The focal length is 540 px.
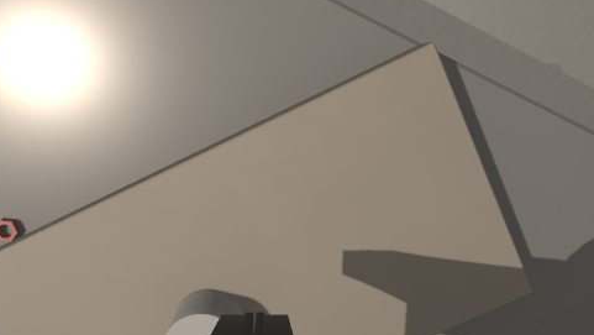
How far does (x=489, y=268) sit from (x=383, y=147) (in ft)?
0.243

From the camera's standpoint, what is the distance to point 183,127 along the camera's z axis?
0.247m

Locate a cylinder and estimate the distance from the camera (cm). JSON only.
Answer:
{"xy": [194, 328], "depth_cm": 21.4}

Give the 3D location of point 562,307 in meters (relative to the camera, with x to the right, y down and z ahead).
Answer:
(0.133, 0.070, 0.272)

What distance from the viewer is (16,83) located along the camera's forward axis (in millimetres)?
240

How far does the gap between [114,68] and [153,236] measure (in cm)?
7.6

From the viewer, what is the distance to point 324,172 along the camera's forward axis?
0.758 ft

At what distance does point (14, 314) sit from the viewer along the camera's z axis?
0.236 metres

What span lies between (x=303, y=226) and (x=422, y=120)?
0.222ft

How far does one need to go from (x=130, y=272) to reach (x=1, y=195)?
7.3 cm

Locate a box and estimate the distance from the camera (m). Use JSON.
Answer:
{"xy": [269, 231], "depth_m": 0.235}

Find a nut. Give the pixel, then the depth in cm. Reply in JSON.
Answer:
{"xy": [3, 234], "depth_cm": 24.9}

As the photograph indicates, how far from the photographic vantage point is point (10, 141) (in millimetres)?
244

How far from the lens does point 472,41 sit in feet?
2.830

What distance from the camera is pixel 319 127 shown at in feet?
0.747

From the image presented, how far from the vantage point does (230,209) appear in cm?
23.2

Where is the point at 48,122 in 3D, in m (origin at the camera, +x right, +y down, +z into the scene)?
(-0.112, -0.020, 0.244)
